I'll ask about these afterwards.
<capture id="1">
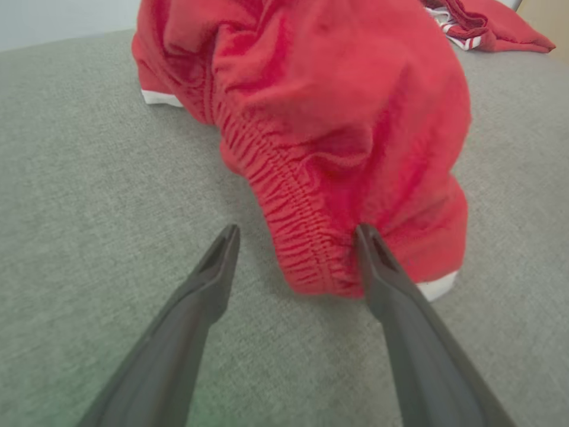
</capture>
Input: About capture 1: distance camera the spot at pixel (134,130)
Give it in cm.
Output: 15.5cm
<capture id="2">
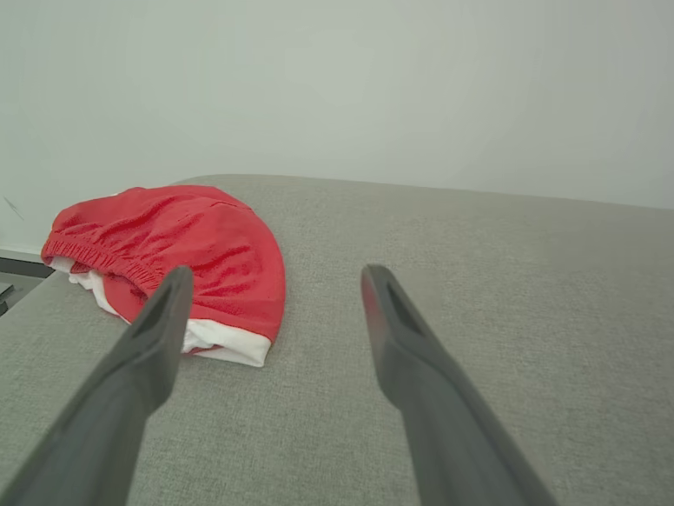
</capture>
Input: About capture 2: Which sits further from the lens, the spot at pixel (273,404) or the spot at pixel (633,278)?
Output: the spot at pixel (633,278)
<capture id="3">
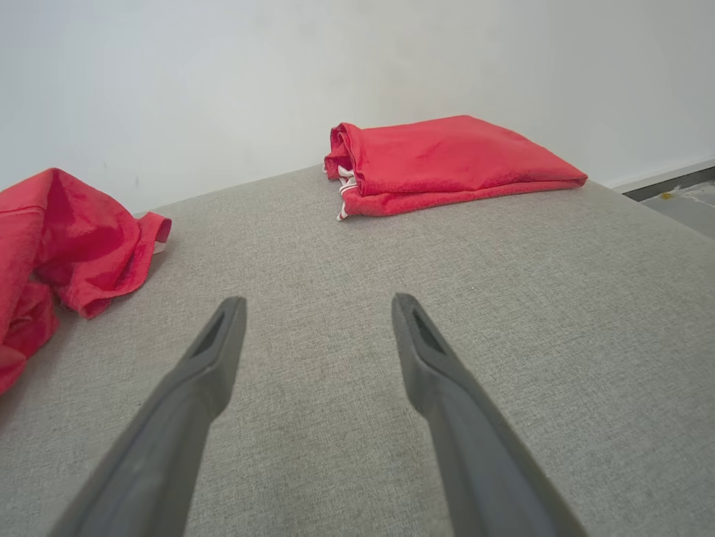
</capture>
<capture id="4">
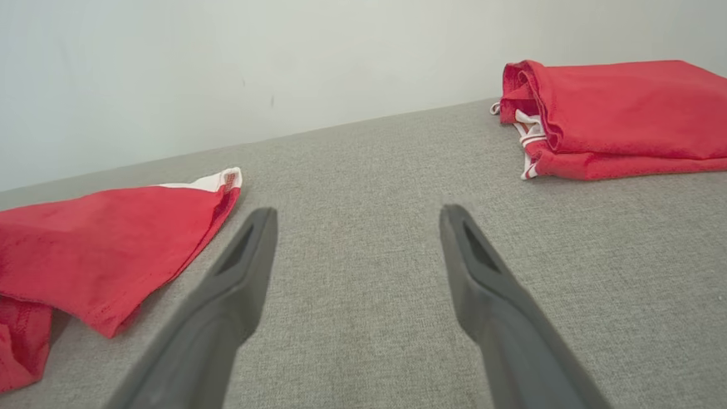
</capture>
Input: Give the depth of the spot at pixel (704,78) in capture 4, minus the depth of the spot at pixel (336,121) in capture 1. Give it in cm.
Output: 23.0cm
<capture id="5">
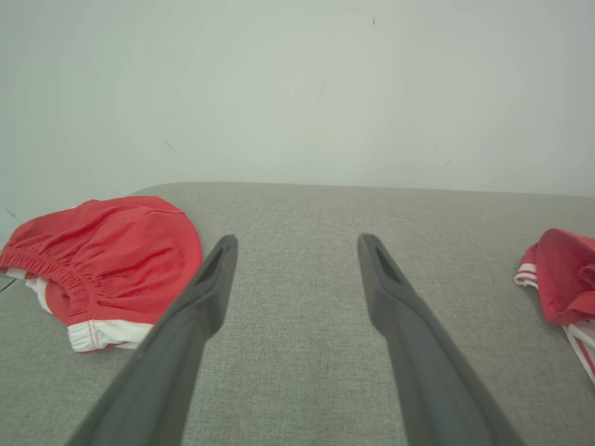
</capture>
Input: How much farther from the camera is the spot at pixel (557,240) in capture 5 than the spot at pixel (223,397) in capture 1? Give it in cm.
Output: 16.1cm
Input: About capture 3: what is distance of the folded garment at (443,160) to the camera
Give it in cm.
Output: 34.8cm
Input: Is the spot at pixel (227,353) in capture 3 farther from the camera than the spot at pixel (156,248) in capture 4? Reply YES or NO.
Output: NO
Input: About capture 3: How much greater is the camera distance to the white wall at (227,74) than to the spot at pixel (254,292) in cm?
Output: 29.1cm
